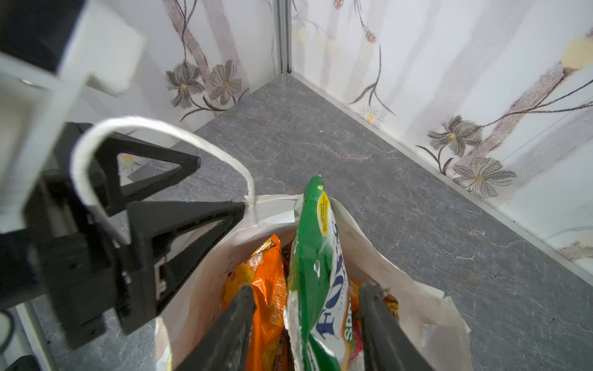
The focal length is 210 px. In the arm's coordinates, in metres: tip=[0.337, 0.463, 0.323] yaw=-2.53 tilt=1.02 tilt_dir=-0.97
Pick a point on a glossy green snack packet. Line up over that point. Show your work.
Glossy green snack packet: pixel (318, 316)
Spot straight below the gripper: (301, 300)
Error right in the image ≈ 0.010 m
Error up in the image ≈ -0.007 m
Image right, in the arm's axes = (cos(yaw), sin(yaw)) = (cos(-2.53), sin(-2.53)) = (-0.819, -0.574)
Image up, in the arm's axes = (-sin(yaw), cos(yaw)) = (0.574, -0.819)
Move = error right * image right + error up * image up = 0.010 * (-0.819, -0.574) + (-0.007) * (0.574, -0.819) = (-0.012, 0.000) m
Goal = tip + move = (0.337, 0.463) + (-0.012, 0.000) = (0.325, 0.463) m
Length of the move = sqrt((-0.012)^2 + 0.000^2) = 0.012 m
Already lined up (within 0.02 m)? 0.012 < 0.02, so yes
